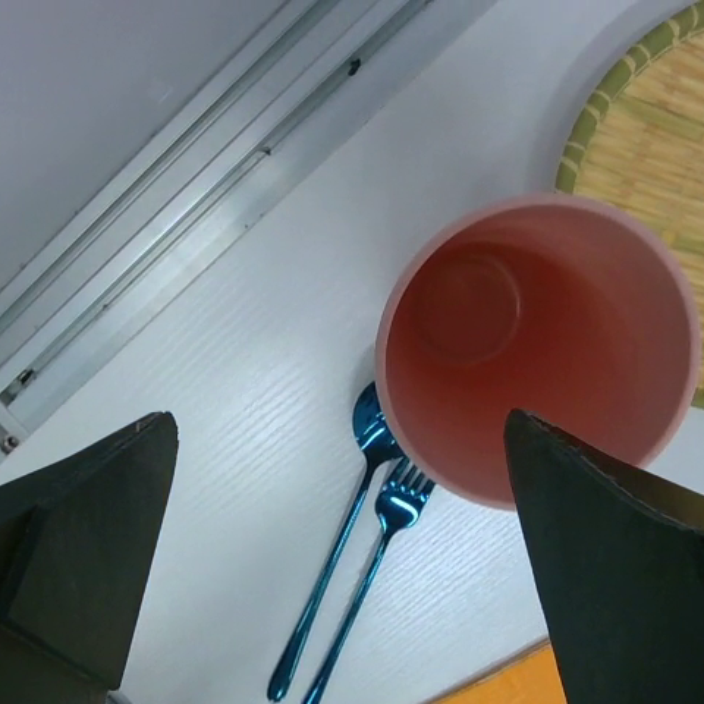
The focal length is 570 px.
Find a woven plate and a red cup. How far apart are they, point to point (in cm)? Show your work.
Woven plate: pixel (684, 140), depth: about 25.7 cm
Red cup: pixel (547, 307), depth: about 24.5 cm
Gap across the image: about 10.2 cm
Depth gap = 25.7 - 24.5 = 1.2 cm
Straight-line distance = sqrt(gap across the image^2 + depth gap^2) = sqrt(10.2^2 + 1.2^2) = 10.3 cm
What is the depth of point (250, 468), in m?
0.302
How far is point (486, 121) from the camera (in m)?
0.263
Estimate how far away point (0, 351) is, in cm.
31.9
